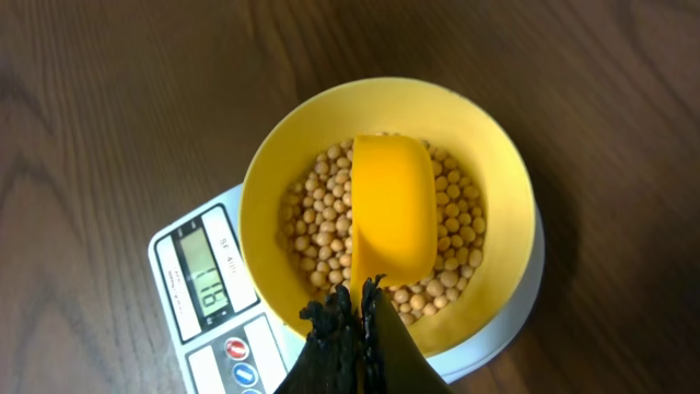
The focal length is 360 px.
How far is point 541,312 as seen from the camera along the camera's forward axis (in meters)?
0.198

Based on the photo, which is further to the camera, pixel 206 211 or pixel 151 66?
pixel 151 66

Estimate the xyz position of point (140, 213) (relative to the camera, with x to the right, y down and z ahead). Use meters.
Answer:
(-0.148, 0.014, 0.253)

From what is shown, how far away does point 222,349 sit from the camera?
7.83 inches

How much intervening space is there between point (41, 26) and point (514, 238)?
43.4 centimetres

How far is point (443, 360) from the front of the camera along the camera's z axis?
165 mm

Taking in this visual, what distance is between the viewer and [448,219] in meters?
0.167

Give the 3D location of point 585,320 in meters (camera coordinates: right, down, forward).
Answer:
(0.132, 0.069, 0.194)

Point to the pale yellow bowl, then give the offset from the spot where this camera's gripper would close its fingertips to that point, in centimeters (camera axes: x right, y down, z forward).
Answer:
(273, 164), offset (-3.4, -4.9, 7.3)

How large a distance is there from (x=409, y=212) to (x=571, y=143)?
0.158 metres

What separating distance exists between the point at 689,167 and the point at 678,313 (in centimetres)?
8.7

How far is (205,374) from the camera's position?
0.649 feet

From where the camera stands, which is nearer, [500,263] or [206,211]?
[500,263]

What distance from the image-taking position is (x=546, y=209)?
0.215m

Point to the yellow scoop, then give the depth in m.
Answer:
[392, 208], 0.130 m

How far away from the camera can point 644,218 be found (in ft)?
0.674

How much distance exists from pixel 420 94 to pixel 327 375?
128mm

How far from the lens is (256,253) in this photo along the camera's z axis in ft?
0.507

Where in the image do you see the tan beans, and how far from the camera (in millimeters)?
[459,230], 166 millimeters

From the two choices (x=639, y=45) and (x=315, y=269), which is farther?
(x=639, y=45)
